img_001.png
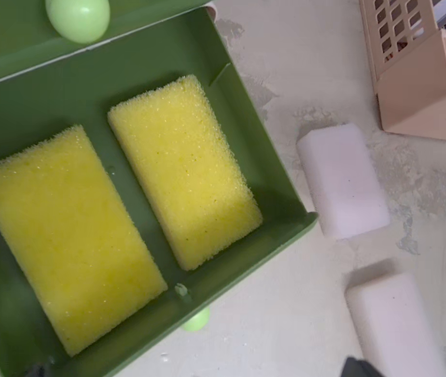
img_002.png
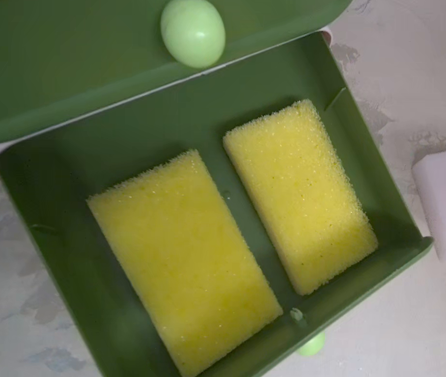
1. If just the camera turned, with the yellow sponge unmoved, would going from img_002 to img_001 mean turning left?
no
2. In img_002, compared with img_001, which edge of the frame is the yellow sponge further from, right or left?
left
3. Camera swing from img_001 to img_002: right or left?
left
